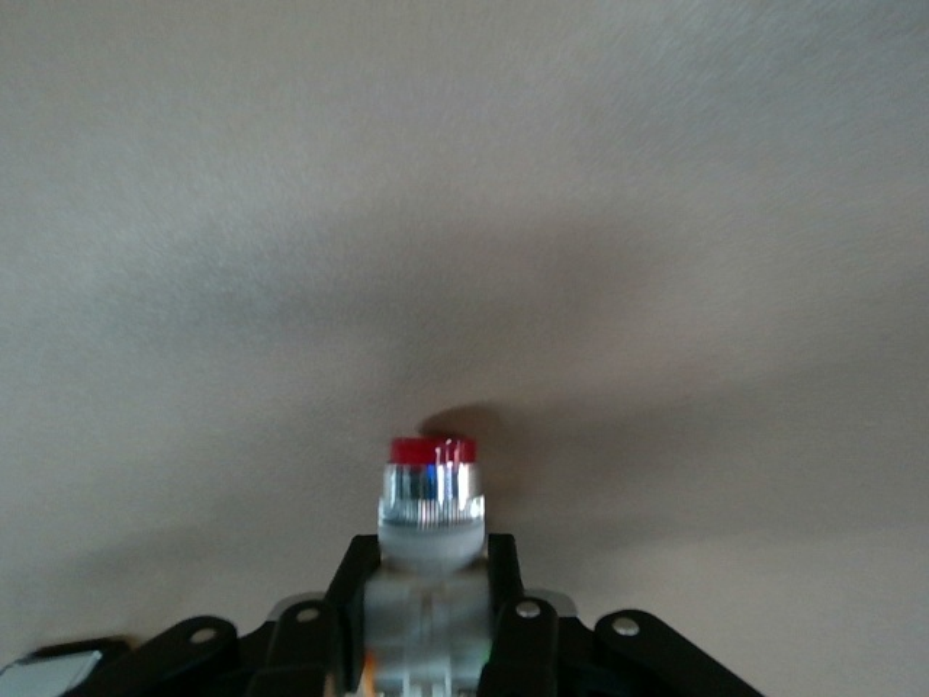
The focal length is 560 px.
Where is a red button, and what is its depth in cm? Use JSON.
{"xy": [431, 500], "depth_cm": 14.0}
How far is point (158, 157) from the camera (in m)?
0.144
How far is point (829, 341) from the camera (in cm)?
13.9
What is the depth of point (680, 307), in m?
0.141
